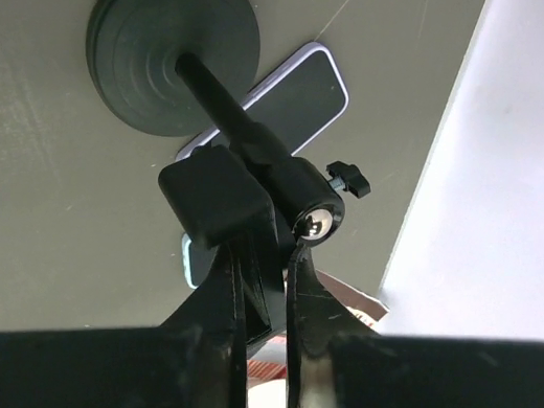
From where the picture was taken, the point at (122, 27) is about 0.229 m away.
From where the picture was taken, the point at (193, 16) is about 0.243 m away.
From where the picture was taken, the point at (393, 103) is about 0.412 m away.
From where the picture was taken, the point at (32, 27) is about 0.220 m away.
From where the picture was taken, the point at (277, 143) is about 0.162 m away.
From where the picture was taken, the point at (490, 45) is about 0.425 m away.
